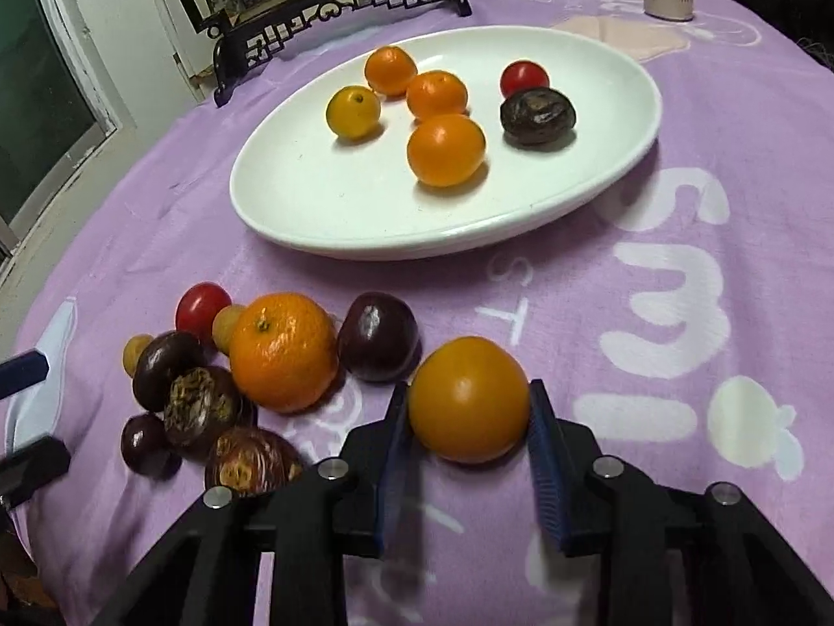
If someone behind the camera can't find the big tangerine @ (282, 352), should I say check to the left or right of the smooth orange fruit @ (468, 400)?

Left.

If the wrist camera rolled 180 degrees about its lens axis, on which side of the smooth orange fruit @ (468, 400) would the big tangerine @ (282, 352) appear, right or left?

Right.

